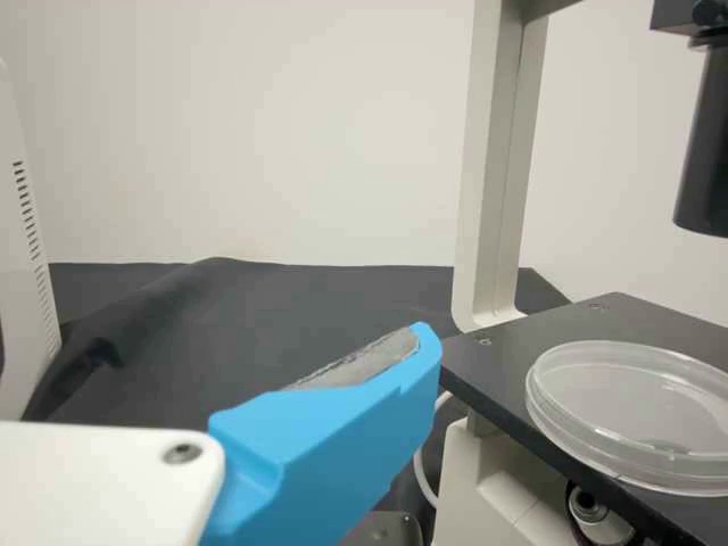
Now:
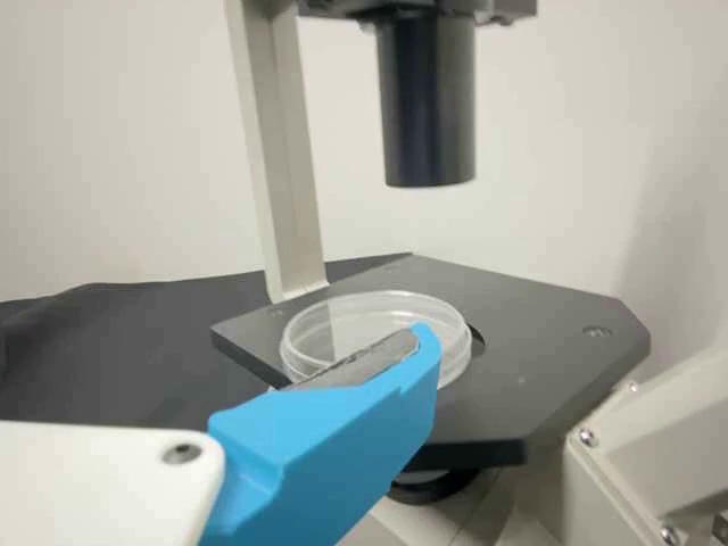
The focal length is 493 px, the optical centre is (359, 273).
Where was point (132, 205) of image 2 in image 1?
[266, 189]
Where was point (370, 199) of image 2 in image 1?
hidden
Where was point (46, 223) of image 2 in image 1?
[187, 196]
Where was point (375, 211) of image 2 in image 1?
hidden
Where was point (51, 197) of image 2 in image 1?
[196, 172]
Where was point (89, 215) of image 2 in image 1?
[226, 193]
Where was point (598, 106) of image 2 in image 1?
out of view
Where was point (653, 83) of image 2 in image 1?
out of view
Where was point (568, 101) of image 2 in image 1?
out of view
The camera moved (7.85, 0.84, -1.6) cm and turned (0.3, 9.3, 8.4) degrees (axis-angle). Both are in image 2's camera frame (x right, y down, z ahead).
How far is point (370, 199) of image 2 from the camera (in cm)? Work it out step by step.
Same point in image 1: hidden, so can't triangulate
Estimated depth ≈ 93.5 cm
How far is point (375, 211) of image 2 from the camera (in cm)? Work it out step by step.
Same point in image 1: hidden, so can't triangulate
Estimated depth ≈ 94.3 cm
